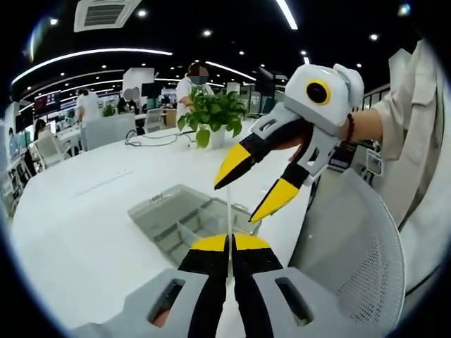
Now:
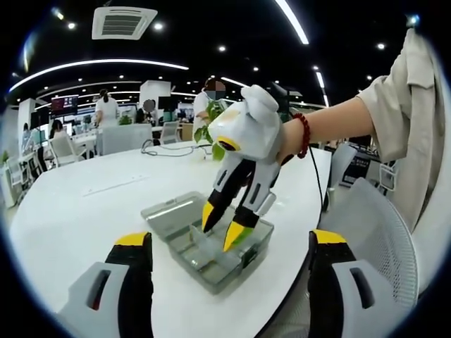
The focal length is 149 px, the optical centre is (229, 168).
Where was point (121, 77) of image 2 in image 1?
[104, 66]
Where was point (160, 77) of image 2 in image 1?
[143, 64]
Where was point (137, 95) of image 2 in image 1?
[120, 83]
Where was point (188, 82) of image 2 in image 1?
[172, 68]
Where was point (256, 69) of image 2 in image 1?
[242, 53]
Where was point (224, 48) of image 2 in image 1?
[209, 33]
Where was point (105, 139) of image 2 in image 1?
[88, 134]
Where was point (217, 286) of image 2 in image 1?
hidden
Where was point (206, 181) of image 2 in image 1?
[191, 171]
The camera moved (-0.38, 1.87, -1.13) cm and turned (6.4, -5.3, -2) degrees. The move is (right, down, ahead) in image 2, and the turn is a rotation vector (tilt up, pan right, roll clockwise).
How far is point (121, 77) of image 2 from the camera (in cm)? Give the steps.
Same point in image 1: (104, 66)
Lens distortion: too large to triangulate
Estimated depth ~ 354.2 cm
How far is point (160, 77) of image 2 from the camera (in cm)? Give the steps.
Same point in image 1: (143, 64)
Lens distortion: too large to triangulate
Estimated depth ~ 441.4 cm
